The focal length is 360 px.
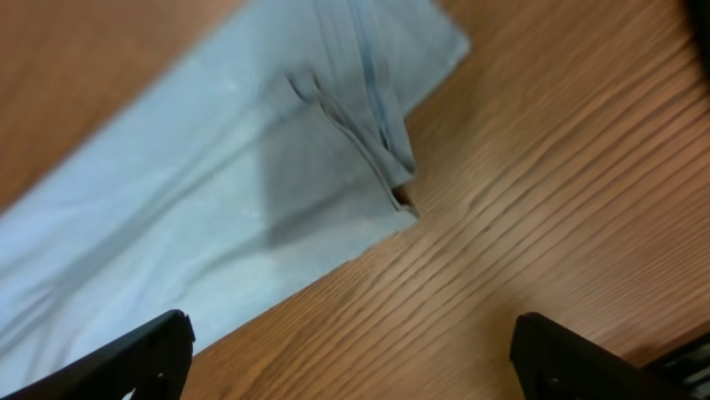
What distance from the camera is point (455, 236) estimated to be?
0.224 m

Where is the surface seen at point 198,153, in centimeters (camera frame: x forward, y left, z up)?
(20.2, 8.6, 2.5)

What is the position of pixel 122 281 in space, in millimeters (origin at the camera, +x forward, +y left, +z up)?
(235, 151, -55)

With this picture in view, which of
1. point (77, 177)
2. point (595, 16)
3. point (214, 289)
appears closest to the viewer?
point (595, 16)

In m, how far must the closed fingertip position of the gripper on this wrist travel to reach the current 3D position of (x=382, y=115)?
0.128

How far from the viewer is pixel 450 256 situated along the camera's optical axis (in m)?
0.230

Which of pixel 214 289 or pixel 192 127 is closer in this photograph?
pixel 192 127

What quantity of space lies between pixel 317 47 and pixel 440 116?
0.243 ft

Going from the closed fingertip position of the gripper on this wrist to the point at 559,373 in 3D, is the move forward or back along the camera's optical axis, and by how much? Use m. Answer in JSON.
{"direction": "back", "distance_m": 0.020}

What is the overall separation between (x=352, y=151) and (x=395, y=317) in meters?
0.122

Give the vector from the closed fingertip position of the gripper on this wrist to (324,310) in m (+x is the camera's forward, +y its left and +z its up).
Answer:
(0.151, 0.019, -0.042)

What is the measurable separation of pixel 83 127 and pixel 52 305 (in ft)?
0.437

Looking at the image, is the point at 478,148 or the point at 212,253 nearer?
the point at 478,148

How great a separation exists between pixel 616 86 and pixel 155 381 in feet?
0.778

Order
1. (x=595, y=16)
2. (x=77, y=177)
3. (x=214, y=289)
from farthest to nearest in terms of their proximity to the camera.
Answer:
(x=214, y=289)
(x=77, y=177)
(x=595, y=16)

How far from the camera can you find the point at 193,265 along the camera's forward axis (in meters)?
0.230

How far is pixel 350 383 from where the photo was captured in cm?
27.4

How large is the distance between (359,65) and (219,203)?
114 mm

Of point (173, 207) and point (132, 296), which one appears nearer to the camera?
point (173, 207)

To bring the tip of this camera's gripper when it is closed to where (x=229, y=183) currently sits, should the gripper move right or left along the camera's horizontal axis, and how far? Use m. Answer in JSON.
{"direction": "left", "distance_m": 0.071}

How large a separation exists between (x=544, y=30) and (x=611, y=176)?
96mm

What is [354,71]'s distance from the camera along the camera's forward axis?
0.185m

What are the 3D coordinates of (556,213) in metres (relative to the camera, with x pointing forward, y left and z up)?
(0.219, -0.125, -0.009)

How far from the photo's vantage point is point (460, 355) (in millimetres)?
264

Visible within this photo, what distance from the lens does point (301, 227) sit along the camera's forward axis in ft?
0.724

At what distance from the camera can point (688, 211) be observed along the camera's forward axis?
0.220m

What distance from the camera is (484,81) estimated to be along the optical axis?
188 millimetres
